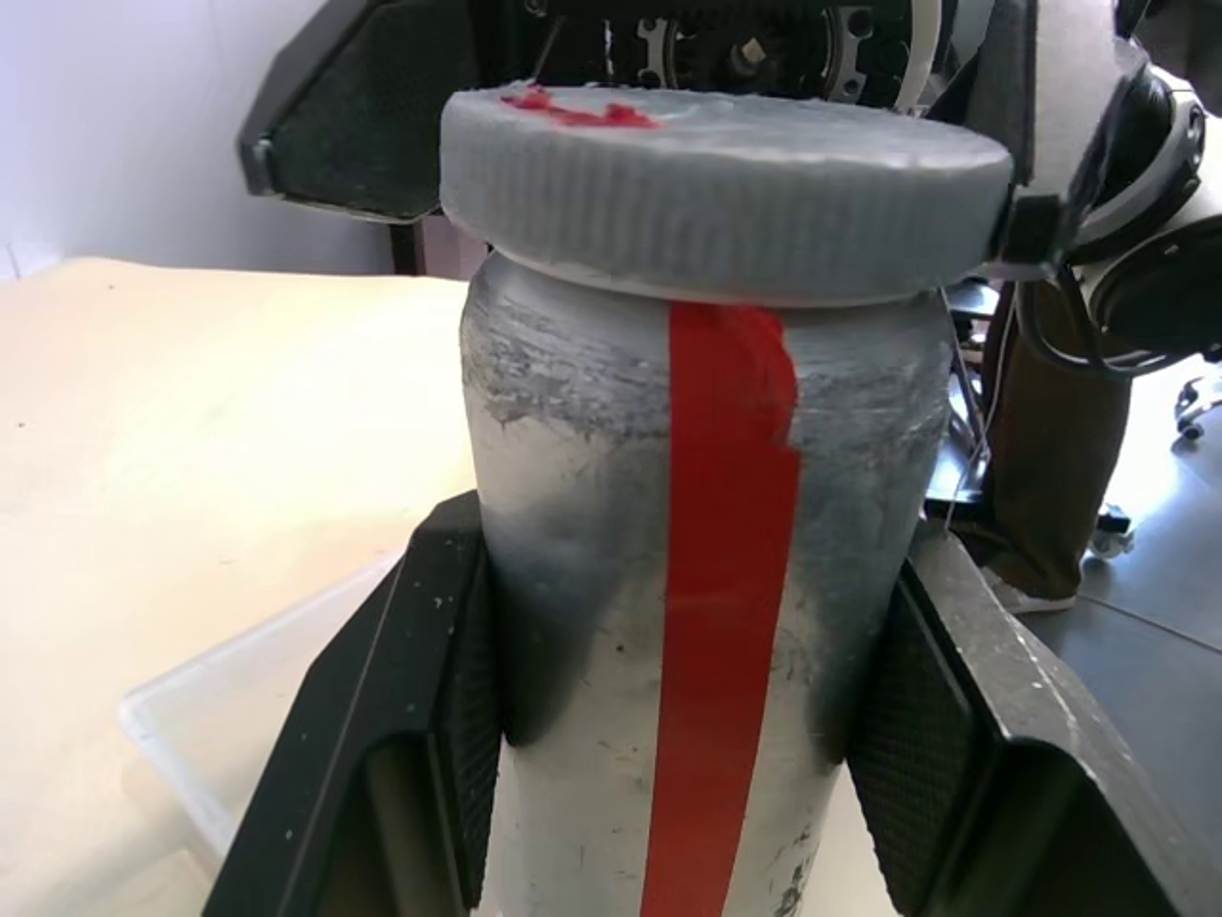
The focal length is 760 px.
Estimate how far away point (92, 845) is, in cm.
19.0
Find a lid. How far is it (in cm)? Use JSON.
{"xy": [722, 199], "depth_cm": 5.3}
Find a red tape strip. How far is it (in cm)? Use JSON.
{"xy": [732, 367], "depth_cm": 5.6}
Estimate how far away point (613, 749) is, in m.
0.07
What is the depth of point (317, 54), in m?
0.07
